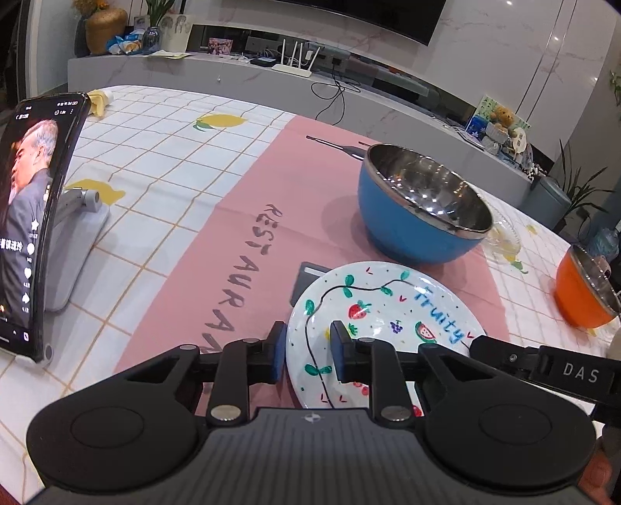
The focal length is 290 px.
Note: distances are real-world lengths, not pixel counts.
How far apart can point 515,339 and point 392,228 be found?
175 millimetres

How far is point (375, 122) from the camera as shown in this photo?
4.315 feet

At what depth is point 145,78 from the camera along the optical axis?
4.057 ft

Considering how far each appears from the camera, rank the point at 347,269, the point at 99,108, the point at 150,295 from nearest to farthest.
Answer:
the point at 150,295 → the point at 347,269 → the point at 99,108

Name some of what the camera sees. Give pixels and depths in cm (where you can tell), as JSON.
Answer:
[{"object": "pink mat", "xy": [233, 218], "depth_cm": 23.7}, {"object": "orange bowl", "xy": [578, 299]}, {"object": "phone", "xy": [31, 233]}, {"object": "blue steel-lined bowl", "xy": [408, 233], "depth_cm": 20.7}, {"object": "white plate", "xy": [388, 311], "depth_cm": 19.6}]

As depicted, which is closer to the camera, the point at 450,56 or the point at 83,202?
the point at 83,202

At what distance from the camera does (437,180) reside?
0.268m

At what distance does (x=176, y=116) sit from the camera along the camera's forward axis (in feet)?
1.173

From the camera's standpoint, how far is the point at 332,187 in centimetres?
31.3

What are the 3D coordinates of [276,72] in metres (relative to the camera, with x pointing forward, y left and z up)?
(1.202, 0.173, 0.914)

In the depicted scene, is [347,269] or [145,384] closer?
[145,384]

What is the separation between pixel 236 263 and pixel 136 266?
7.4 centimetres

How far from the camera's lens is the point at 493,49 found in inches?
42.14

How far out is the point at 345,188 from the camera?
0.320 metres

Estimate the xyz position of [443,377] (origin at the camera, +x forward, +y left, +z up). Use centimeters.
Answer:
(7.4, -3.9, -3.5)

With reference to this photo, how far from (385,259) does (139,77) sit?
1.811 meters

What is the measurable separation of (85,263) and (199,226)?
3.84 inches

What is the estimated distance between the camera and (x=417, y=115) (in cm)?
130.9
